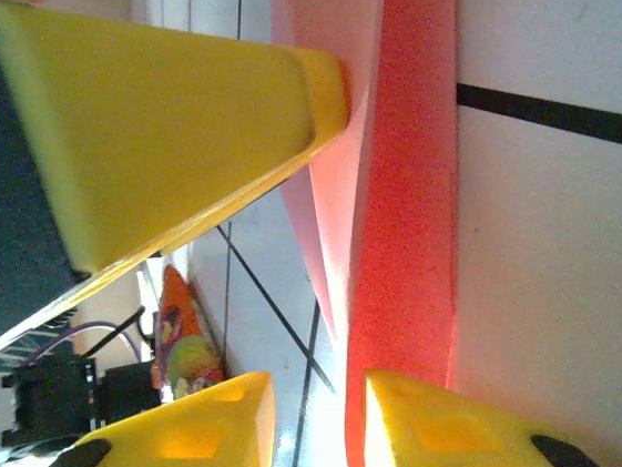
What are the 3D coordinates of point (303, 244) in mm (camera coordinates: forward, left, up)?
(156, 3, -4)

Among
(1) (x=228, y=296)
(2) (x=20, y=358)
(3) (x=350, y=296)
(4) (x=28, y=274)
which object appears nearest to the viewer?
(4) (x=28, y=274)

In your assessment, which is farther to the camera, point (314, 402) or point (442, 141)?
point (314, 402)

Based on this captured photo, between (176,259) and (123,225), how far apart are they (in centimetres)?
34.8

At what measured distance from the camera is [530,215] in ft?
0.251

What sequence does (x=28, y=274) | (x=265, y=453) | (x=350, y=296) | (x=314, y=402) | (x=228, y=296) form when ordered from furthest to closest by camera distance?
(x=228, y=296) > (x=314, y=402) > (x=350, y=296) > (x=265, y=453) > (x=28, y=274)

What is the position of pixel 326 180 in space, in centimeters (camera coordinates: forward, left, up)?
(10.6, -0.4, 1.3)

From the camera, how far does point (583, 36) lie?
65 mm

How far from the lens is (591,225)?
67 millimetres

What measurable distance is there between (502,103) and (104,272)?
72 millimetres

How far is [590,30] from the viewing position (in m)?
0.065

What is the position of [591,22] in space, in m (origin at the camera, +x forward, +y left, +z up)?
(0.064, -0.041, 0.031)

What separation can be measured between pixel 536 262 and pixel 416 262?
26mm

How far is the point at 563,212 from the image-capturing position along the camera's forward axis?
2.79 inches

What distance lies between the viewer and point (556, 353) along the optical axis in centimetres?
7.4

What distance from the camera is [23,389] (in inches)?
14.91

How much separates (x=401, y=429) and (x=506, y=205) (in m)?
0.044

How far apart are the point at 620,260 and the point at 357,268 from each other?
0.171 ft

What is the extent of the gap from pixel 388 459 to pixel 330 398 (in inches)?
3.56

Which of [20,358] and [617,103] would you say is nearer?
[617,103]

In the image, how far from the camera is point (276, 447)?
0.665 feet

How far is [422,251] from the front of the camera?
3.78 inches

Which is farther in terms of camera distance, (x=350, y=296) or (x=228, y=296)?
(x=228, y=296)
